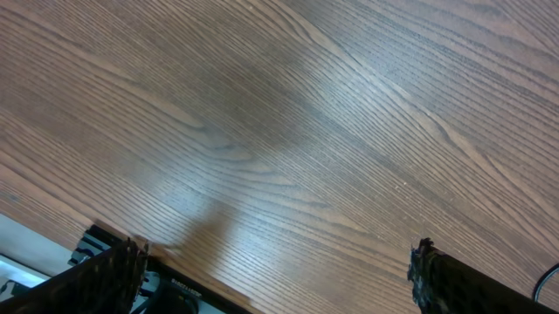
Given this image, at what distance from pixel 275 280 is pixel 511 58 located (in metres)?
0.399

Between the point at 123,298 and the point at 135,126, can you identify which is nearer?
the point at 123,298

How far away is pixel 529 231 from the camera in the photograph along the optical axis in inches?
14.54

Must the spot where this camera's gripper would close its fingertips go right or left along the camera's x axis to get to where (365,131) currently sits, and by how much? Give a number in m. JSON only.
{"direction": "right", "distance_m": 0.102}

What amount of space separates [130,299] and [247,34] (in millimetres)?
286

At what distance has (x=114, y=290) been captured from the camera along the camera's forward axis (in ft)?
0.267

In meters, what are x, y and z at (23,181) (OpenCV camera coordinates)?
(-0.341, 0.032, 0.372)

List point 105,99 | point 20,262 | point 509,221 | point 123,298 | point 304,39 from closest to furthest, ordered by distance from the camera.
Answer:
point 123,298
point 304,39
point 105,99
point 509,221
point 20,262

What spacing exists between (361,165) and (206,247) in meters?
0.236

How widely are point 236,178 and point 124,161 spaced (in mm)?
144

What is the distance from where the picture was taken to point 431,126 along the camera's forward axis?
33.4 centimetres

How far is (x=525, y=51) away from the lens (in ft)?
1.008

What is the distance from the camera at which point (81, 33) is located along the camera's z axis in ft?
1.035

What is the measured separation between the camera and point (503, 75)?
31.5 cm

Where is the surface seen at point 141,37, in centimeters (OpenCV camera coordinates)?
(-15.7, -13.5, 31.5)

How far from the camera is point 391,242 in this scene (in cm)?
38.1

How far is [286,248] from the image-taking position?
1.274ft

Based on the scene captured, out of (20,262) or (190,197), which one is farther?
(20,262)

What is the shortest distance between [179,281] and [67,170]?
20.6cm

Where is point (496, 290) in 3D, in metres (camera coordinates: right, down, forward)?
(0.050, 0.031, 0.065)

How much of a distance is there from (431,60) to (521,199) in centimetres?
21.7

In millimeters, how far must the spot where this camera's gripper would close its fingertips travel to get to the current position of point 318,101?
258

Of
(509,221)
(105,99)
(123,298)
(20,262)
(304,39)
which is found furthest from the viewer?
(20,262)

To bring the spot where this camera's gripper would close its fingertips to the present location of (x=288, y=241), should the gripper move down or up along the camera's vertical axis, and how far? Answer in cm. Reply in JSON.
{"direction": "down", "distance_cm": 7.9}

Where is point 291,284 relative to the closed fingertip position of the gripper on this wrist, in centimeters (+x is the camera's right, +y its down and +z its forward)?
(1.6, 14.8, 31.1)

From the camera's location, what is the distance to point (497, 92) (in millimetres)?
320
